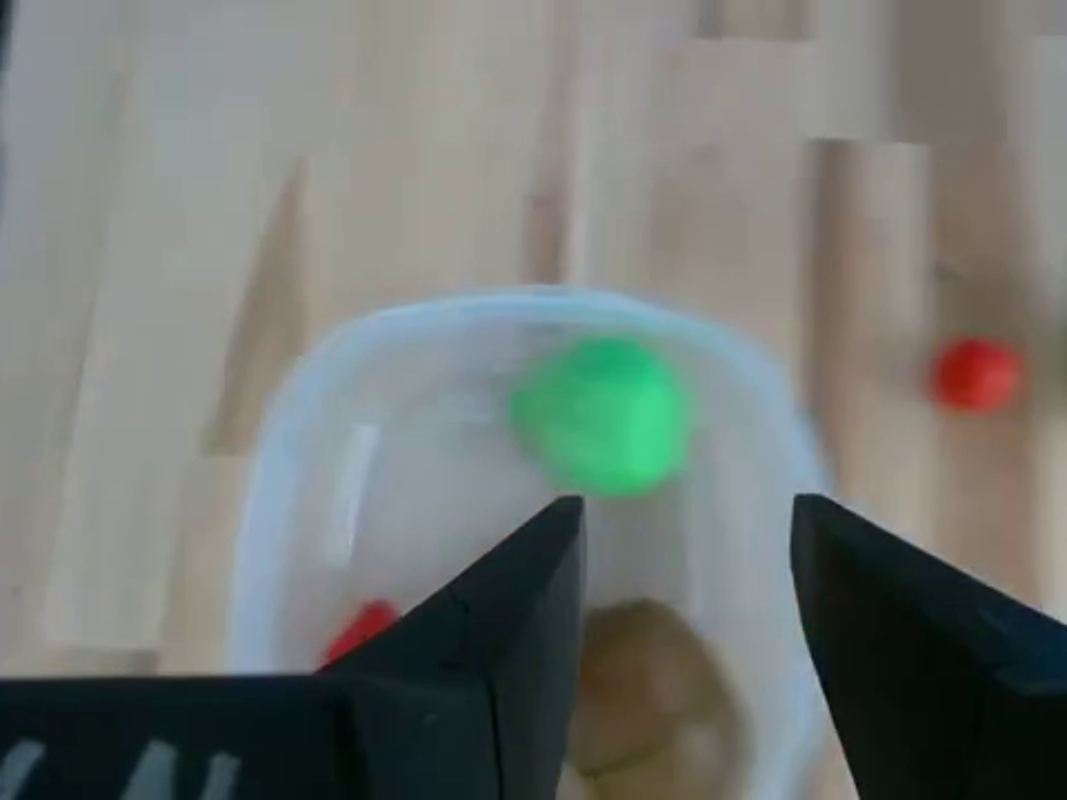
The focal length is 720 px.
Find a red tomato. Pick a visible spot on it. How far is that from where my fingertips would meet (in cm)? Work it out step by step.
Where the fingertips would meet: pixel (697, 526), depth ≈ 10.9 cm
Red tomato: pixel (979, 367), depth ≈ 24.5 cm
Forward = object depth − fingertip depth = 24.5 − 10.9 = 13.6 cm
Right of the fingertips ≈ 10.9 cm
Down from the fingertips ≈ -3.1 cm
Distance = √(forward² + right² + down²) = √(13.6² + 10.9² + (-3.1)²) = 17.7 cm
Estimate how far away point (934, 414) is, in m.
0.255
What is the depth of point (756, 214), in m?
0.264
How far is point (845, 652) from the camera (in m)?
0.085
